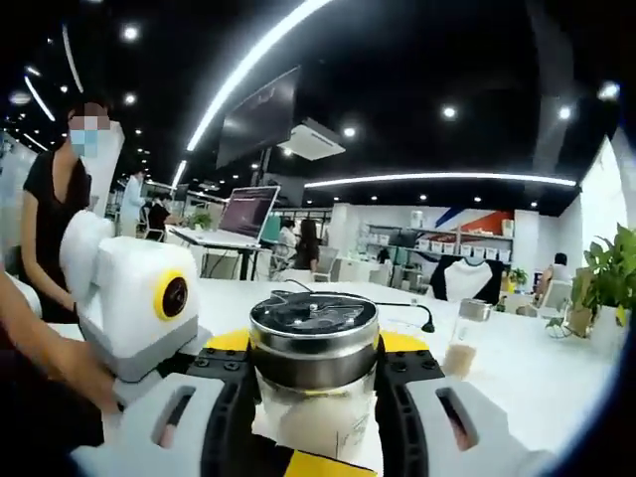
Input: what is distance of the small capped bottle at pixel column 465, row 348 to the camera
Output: Seen from the camera, the small capped bottle at pixel column 465, row 348 lies at a depth of 21.6cm.
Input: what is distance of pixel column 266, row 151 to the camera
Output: Seen from the camera, pixel column 266, row 151 lies at a depth of 90.3cm.
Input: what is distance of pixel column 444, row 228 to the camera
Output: Seen from the camera, pixel column 444, row 228 lies at a depth of 466.2cm.
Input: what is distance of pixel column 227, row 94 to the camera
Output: Seen from the camera, pixel column 227, row 94 lies at a depth of 204.0cm.
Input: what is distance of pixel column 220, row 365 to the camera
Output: Seen from the camera, pixel column 220, row 365 lies at a depth of 6.4cm.
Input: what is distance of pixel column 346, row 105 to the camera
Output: Seen from the camera, pixel column 346, row 105 lies at a depth of 258.2cm.
